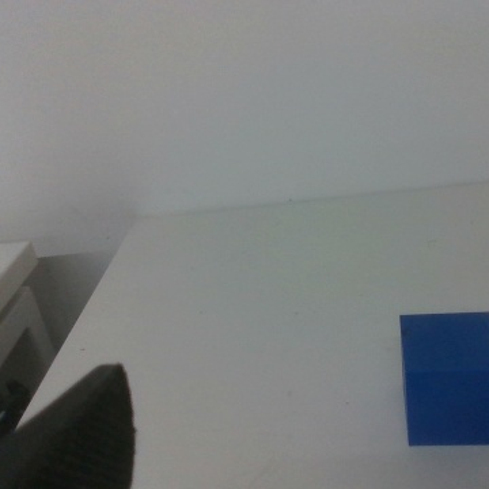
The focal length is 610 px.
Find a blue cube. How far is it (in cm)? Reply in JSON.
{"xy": [454, 376], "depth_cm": 30.5}
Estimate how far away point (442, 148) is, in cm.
62.4
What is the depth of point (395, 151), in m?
0.626
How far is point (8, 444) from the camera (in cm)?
8.7
